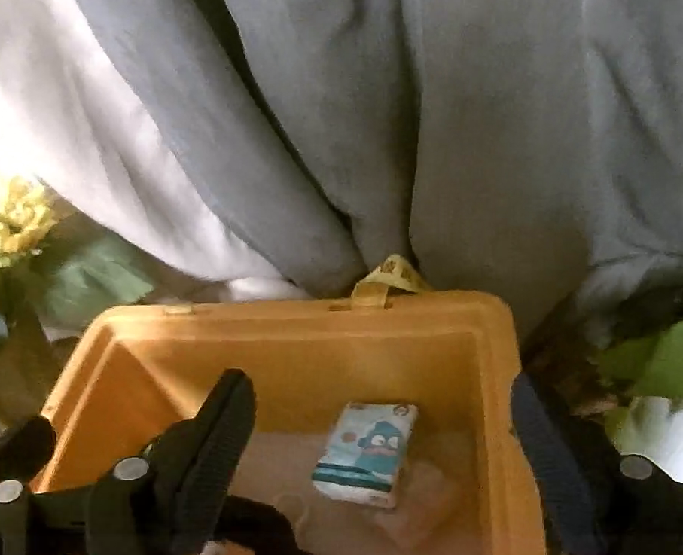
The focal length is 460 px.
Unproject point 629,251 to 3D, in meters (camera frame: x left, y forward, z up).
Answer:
(-0.241, 0.337, 0.020)

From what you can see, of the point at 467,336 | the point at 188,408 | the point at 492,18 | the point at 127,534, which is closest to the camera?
the point at 127,534

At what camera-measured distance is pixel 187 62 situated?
0.224m

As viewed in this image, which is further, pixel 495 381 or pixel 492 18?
pixel 495 381

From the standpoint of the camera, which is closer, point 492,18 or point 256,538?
point 492,18

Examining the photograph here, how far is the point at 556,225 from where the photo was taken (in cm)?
25.3

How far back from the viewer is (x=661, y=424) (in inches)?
7.47

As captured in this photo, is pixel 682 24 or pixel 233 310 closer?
pixel 682 24

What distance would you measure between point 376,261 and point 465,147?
141mm

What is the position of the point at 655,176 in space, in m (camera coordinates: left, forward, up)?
(-0.221, 0.269, 0.069)

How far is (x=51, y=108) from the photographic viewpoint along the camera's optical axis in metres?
0.295

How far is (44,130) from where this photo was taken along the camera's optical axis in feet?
0.970

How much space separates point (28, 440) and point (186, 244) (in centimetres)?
29.5

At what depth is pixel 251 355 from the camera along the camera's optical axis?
1.019 ft

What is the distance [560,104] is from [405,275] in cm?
12.9

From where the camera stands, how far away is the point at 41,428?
125 mm

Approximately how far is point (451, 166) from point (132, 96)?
28.4 centimetres

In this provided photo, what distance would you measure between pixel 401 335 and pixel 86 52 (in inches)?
13.20

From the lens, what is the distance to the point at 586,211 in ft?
0.849

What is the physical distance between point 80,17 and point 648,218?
0.493m

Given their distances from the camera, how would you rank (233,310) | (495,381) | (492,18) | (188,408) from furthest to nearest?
(188,408)
(233,310)
(495,381)
(492,18)

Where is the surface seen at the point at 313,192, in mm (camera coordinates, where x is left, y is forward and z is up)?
(19, 301, 55)

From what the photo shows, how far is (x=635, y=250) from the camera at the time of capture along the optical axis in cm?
33.5
